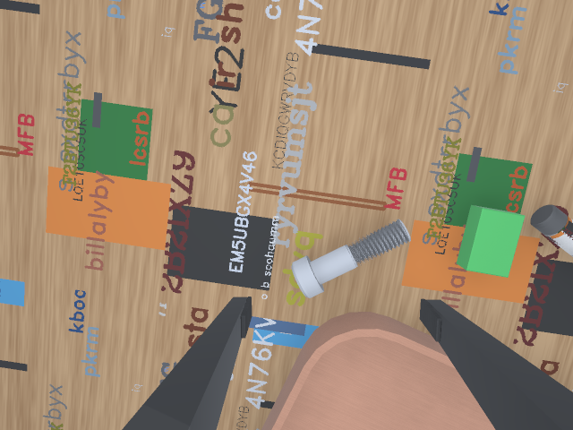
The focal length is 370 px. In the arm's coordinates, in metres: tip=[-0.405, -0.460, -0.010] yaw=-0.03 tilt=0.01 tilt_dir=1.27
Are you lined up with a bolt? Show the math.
Bolt: pixel (346, 258)
Going straight down, the gripper lands at: (326, 270)
Gap right in the picture ≈ 0.013 m
Gap up in the picture ≈ 0.007 m
Picture right, in the arm's axes = (cos(yaw), sin(yaw)) = (cos(-0.03), sin(-0.03)) = (1.000, -0.030)
Picture up, in the arm's axes = (-sin(yaw), cos(yaw)) = (0.030, 1.000)
Move = gap right × picture right + gap up × picture up = 0.013 × (1.000, -0.030) + 0.007 × (0.030, 1.000) = (0.013, 0.007) m
Target = tip + move = (-0.405, -0.460) + (0.013, 0.007) = (-0.392, -0.453) m
Length of the move = √(0.013² + 0.007²) = 0.015 m
Lined up (within 0.02 m)? 0.015 < 0.02, so yes
